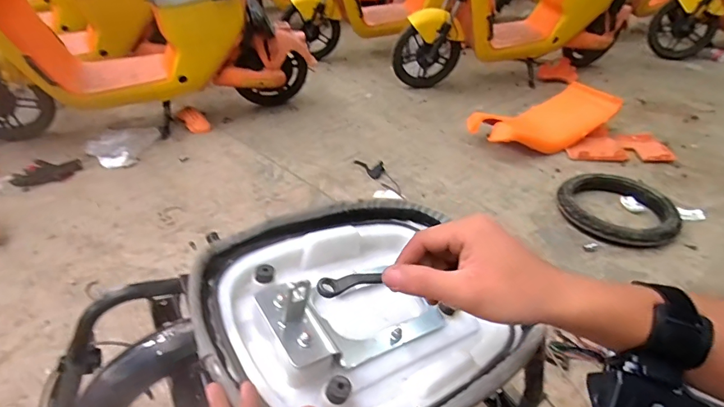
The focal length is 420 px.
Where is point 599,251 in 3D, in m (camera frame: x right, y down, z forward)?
(0.712, 0.146, 1.258)

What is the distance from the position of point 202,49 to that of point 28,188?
812 millimetres

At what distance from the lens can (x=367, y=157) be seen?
66.60 inches

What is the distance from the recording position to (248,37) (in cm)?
173.9

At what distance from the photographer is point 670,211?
131.9 centimetres

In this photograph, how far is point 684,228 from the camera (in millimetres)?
1290

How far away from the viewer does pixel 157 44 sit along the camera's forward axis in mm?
2120

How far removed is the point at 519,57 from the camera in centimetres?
208.5

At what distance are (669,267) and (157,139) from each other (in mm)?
1904

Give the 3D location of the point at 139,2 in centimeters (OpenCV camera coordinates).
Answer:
(-101.7, -92.0, 191.5)

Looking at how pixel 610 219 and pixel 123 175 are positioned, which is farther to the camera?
pixel 123 175

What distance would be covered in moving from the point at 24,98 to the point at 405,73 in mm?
1676

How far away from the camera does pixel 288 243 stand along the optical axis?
0.475 metres

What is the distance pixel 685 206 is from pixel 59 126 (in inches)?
99.55

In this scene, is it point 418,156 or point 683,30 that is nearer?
point 418,156

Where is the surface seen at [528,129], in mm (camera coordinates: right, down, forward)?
(663, -293, 1665)

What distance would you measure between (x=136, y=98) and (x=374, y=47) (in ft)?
4.318

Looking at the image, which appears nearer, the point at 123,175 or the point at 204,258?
the point at 204,258

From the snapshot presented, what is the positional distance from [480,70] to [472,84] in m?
0.105

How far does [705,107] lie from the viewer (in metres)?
1.790

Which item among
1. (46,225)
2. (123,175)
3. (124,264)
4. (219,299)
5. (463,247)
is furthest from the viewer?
(123,175)

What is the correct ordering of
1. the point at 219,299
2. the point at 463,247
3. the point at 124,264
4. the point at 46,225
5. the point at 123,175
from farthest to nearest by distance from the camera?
the point at 123,175
the point at 46,225
the point at 124,264
the point at 219,299
the point at 463,247

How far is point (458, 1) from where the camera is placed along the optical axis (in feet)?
5.927
